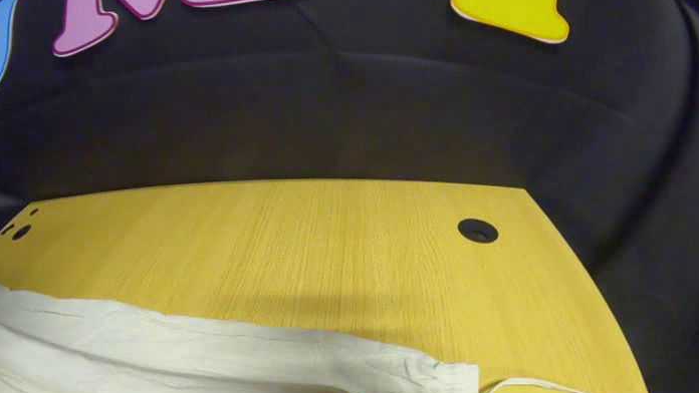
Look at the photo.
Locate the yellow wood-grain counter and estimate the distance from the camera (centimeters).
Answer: x=293, y=244, 36.6 cm
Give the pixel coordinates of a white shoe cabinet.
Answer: I can't find the white shoe cabinet in this picture.
